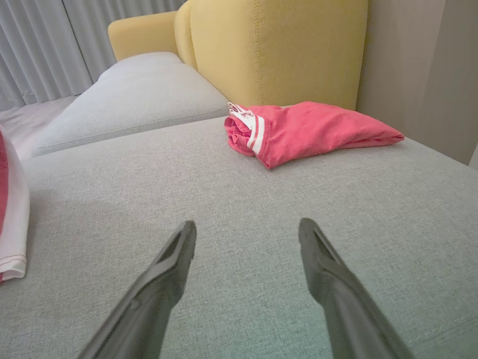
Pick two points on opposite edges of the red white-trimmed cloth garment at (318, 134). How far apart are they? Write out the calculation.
Physical size ~ 22.1 cm
Edges: (228, 136), (401, 133)
Apparent size = sqrt((401 - 228)**2 + (136 - 133)**2) = 173 px
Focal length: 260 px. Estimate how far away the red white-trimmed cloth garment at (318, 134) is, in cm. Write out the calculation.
Distance from the camera = focal length * physical size / apparent size = 260 * 22.1 / 173 = 33.2 cm
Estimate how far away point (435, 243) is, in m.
0.205
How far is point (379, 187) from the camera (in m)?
0.257
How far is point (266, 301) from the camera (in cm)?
17.8
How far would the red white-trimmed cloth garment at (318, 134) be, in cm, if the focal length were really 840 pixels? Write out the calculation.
Distance from the camera = focal length * physical size / apparent size = 840 * 22.1 / 173 = 107.3 cm
